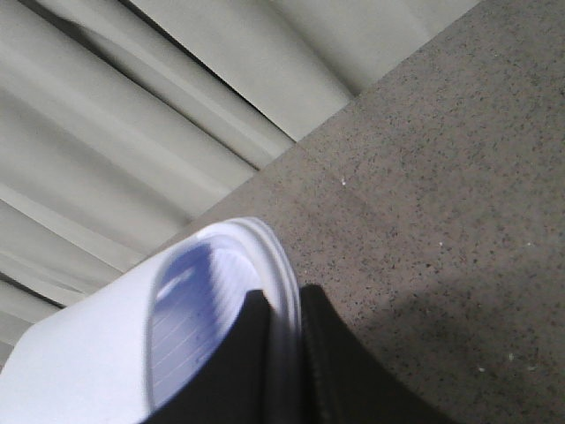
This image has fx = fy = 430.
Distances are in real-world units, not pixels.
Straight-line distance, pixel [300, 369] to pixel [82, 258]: 80.7 cm.
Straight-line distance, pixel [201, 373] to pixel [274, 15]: 45.6 cm.
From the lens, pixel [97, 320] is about 16.6 cm away.
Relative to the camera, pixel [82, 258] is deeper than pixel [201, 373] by 72.3 cm.
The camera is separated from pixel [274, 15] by 46.9 cm.
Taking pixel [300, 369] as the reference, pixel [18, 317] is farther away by 83.4 cm.
